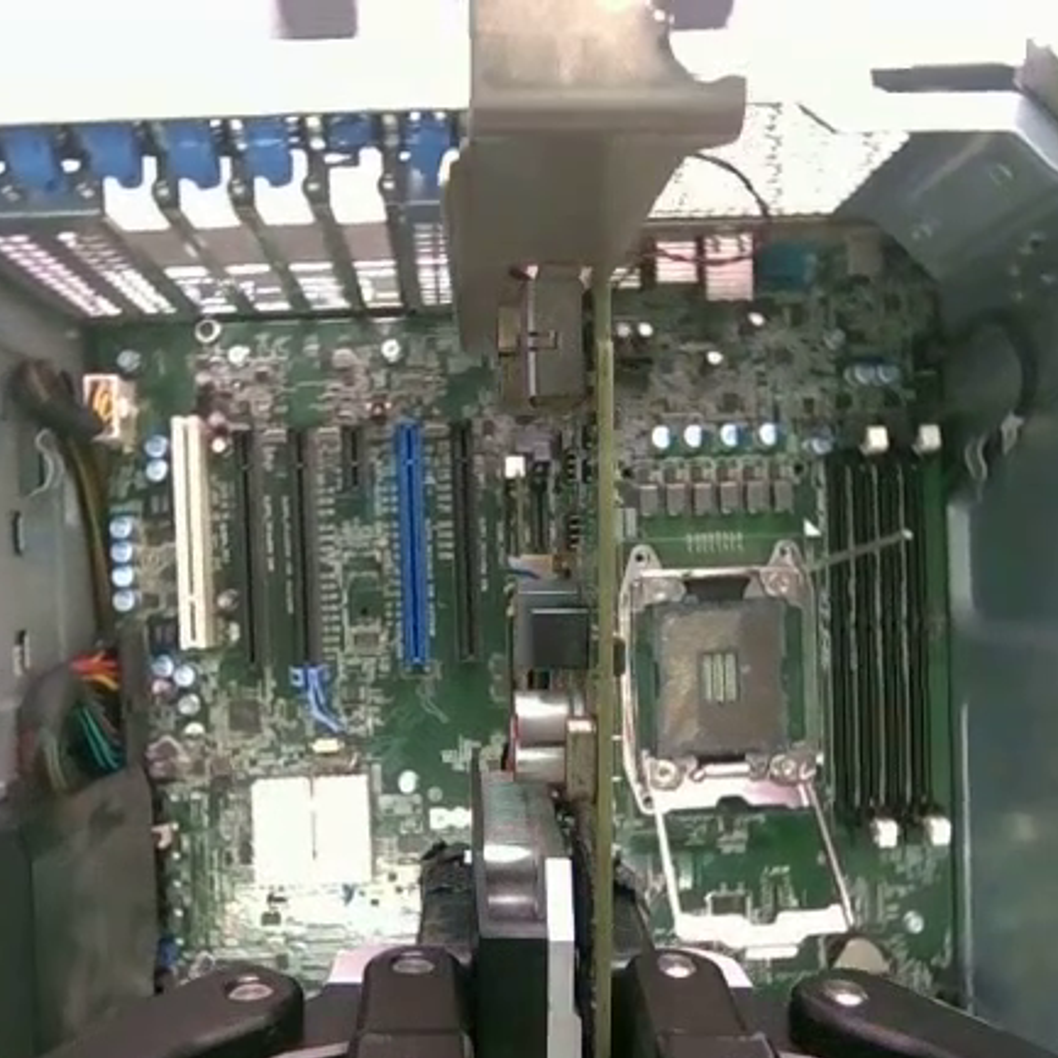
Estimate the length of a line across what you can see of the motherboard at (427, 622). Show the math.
Physical size ≈ 30.6 cm
Edge pixels: (148, 632), (944, 606)
Size in pixels = √((944 - 148)² + (632 - 606)²) = 796 px
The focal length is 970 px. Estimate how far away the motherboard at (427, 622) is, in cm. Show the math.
Depth = focal length × physical size / size in pixels = 970 × 30.6 / 796 = 37.3 cm
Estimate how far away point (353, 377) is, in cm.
36.7
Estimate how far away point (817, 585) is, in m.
0.370
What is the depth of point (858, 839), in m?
0.371
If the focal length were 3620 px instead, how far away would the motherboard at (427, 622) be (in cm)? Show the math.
Depth = focal length × physical size / size in pixels = 3620 × 30.6 / 796 = 139.2 cm
